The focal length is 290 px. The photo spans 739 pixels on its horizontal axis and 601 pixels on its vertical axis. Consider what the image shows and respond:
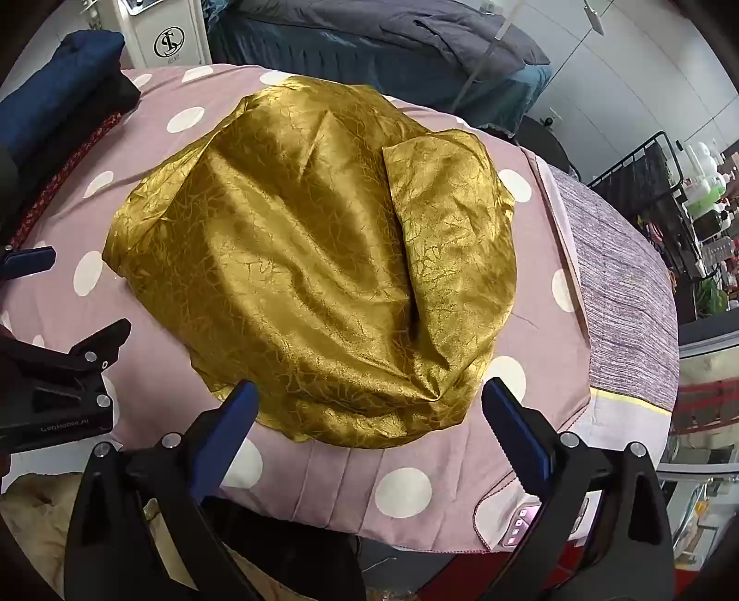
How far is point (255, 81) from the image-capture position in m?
0.391

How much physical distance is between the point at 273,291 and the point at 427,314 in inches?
3.82

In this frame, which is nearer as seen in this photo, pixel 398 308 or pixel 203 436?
pixel 203 436

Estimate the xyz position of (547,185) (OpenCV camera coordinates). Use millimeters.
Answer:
(336, -220, 414)

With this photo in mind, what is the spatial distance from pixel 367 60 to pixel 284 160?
0.713 m

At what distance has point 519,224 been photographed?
0.378 m

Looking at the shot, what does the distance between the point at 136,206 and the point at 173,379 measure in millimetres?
187

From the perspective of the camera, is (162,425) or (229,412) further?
(162,425)

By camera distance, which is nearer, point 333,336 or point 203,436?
point 203,436

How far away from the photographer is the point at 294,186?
7.36 inches

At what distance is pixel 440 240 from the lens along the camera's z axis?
0.169 meters

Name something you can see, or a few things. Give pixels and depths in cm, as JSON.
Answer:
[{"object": "gold garment", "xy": [314, 259], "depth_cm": 18.1}]

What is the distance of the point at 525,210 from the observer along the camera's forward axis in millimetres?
390

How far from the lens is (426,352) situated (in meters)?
0.161

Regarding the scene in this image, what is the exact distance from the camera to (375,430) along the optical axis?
0.594 feet

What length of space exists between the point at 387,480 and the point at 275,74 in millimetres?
696

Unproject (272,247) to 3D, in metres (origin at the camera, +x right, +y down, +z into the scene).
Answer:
(-0.062, -0.038, 0.179)

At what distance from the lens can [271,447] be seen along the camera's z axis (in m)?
0.252
